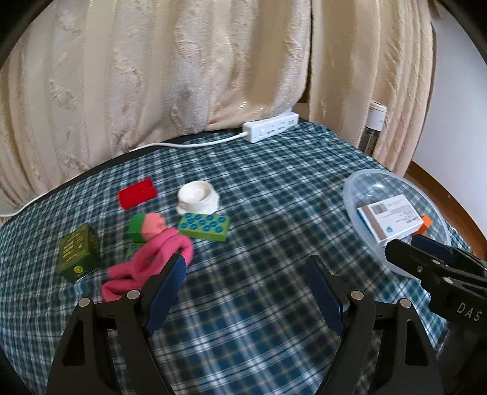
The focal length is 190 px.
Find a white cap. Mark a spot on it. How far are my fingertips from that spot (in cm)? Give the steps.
Where the fingertips would meet: at (244, 254), depth ≈ 13.1 cm
White cap: at (198, 201), depth ≈ 24.5 cm
Ahead = object depth - fingertip depth = 24.5 - 13.1 = 11.4 cm
Right of the fingertips ≈ -6.1 cm
Down from the fingertips ≈ -4.1 cm
Total distance = √(ahead² + right² + down²) = √(11.4² + (-6.1)² + (-4.1)²) = 13.6 cm
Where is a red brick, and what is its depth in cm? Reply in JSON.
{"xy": [138, 193], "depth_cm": 26.3}
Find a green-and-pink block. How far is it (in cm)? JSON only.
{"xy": [146, 228], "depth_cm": 20.0}
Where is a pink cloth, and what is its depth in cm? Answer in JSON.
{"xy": [152, 261], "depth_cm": 16.3}
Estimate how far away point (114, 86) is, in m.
0.273
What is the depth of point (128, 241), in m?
0.220
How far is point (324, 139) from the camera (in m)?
0.440
